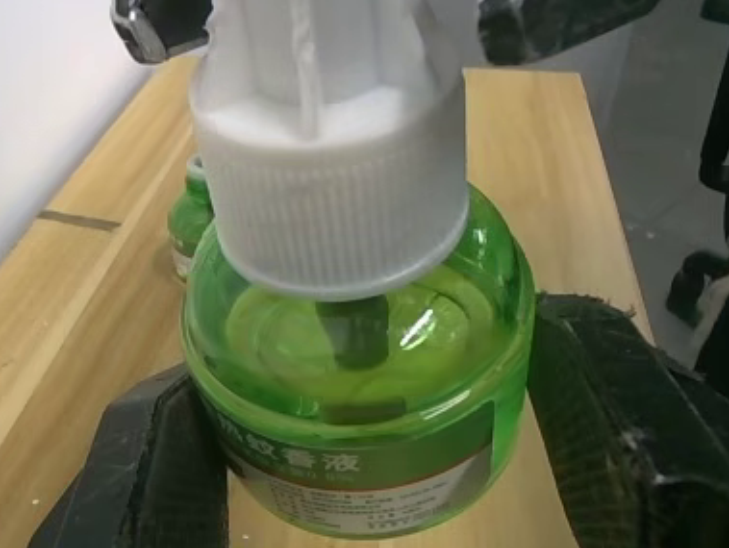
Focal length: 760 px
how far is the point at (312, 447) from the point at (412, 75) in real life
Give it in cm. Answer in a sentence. The actual distance between the point at (412, 75) and the point at (312, 447) is close to 3.8 centimeters.
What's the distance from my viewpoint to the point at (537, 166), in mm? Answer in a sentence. Looking through the camera, the point at (537, 166) is about 502 millimeters away.
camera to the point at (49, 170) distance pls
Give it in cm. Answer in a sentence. Measured from the camera, the point at (49, 170) is 38.0 centimeters away.
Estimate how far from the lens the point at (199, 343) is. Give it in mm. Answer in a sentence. The point at (199, 343) sits 82 millimeters from the camera.
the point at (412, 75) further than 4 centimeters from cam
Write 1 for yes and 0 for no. 1
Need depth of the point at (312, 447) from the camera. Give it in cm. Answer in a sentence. From the lens, the point at (312, 447) is about 7.7 centimeters away.
